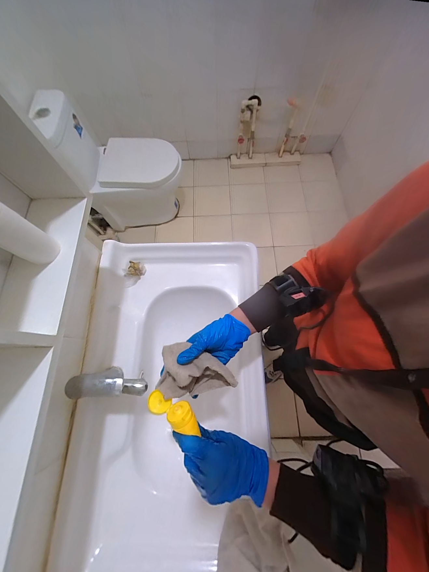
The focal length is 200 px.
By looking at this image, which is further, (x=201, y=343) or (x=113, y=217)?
(x=113, y=217)

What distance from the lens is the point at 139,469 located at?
21.11 inches

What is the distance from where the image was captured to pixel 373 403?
0.248 meters

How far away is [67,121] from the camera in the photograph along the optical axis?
1.100m

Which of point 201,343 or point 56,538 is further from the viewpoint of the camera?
point 56,538

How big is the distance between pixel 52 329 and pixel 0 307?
9.8cm

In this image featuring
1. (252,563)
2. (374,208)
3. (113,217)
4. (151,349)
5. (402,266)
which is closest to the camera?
(402,266)

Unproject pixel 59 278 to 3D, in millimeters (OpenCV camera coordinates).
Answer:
(-252, -12, 333)

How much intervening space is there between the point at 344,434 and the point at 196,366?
1.219ft

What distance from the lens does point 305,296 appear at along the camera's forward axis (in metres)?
0.352

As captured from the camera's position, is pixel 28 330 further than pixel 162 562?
No

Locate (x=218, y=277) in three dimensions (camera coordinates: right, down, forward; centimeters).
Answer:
(1.5, -3.0, 69.5)

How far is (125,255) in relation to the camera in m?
0.677

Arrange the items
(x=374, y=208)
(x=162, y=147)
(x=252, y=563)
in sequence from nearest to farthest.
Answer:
(x=374, y=208) → (x=252, y=563) → (x=162, y=147)

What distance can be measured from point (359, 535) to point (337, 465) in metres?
0.061

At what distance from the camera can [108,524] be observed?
0.483 meters

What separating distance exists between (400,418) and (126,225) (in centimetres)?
184.9

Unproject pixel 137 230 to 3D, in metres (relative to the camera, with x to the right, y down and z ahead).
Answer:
(-0.658, -0.479, 1.756)

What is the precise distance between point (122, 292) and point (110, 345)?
0.534 feet

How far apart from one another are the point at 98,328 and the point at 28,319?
29.1 cm

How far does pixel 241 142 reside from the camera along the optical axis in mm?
1791

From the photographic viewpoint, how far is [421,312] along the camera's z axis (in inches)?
7.84

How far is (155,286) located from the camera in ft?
2.304
